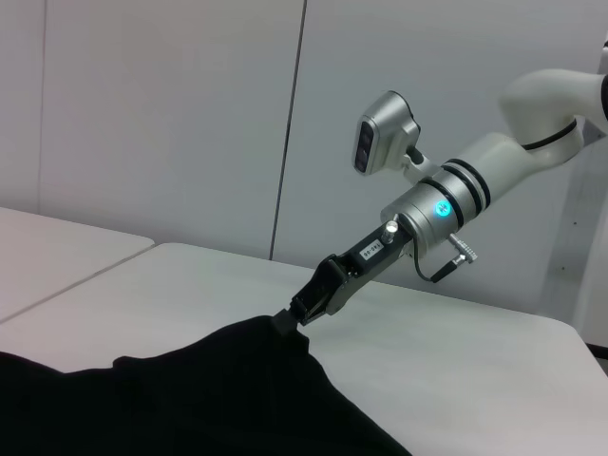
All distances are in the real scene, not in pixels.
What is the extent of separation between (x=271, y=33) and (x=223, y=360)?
488mm

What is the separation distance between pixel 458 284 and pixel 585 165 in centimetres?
109.1

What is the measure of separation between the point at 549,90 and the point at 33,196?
751mm

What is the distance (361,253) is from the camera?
0.492 metres

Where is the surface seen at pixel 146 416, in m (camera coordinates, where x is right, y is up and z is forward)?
(-0.105, -0.130, 0.408)

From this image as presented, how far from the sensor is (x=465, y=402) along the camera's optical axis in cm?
51.2

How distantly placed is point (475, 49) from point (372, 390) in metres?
0.469

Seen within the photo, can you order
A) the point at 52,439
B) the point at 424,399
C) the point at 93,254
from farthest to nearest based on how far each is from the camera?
the point at 93,254 → the point at 424,399 → the point at 52,439

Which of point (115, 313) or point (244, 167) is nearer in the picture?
point (115, 313)

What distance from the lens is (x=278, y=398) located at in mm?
444

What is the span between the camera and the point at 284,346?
1.659 feet

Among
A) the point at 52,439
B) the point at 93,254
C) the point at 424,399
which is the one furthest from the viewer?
the point at 93,254

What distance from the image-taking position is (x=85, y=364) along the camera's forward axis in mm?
485

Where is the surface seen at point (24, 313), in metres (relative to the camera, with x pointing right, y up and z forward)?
(-0.262, -0.079, 0.561)

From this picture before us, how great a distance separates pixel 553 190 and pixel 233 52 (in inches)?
18.42

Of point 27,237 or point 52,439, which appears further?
point 27,237

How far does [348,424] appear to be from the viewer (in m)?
0.425

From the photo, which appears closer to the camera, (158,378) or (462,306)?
(158,378)

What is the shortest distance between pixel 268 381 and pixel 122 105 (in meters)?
0.545

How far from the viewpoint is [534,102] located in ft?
1.625

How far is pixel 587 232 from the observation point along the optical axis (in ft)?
5.652

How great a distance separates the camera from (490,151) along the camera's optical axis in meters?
0.519

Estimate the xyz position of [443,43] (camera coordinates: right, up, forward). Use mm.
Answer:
(187, 242, 750)
